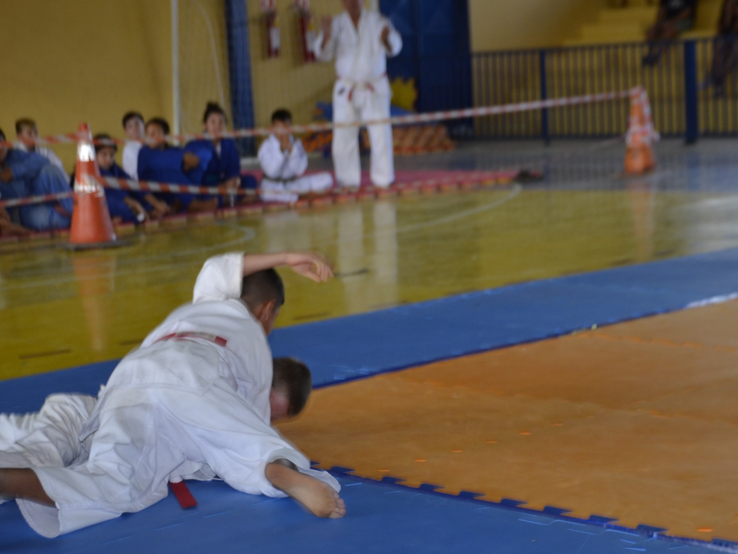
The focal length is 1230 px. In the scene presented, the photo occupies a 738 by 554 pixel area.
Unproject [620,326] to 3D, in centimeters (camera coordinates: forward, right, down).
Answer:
(476, 97, 19)

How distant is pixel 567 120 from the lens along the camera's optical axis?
1738 centimetres

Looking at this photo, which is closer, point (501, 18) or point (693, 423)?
point (693, 423)

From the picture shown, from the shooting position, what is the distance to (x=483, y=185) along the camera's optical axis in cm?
1148

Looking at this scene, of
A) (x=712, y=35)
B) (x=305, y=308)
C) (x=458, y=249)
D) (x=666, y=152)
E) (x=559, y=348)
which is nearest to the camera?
(x=559, y=348)

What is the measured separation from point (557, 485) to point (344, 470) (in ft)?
1.85

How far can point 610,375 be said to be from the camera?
400 cm

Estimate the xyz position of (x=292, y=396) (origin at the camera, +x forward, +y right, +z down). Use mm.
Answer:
(3338, -207, 324)

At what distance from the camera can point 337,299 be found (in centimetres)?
580

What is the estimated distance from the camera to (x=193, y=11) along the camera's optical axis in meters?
15.0

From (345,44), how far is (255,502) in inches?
347

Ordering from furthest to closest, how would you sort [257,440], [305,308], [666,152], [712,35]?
[712,35]
[666,152]
[305,308]
[257,440]

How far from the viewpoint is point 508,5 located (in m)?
18.8

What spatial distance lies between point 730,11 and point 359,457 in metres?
14.8

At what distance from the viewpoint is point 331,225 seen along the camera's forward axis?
29.3 feet

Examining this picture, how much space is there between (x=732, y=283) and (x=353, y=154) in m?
6.47

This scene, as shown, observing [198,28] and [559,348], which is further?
[198,28]

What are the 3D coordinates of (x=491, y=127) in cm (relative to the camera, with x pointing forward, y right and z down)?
(1814, 181, -221)

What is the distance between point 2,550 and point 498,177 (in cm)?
936

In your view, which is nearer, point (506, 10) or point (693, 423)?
point (693, 423)

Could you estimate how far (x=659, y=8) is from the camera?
18.0 m

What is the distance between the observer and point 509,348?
14.8 ft

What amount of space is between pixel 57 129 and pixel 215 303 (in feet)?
36.4
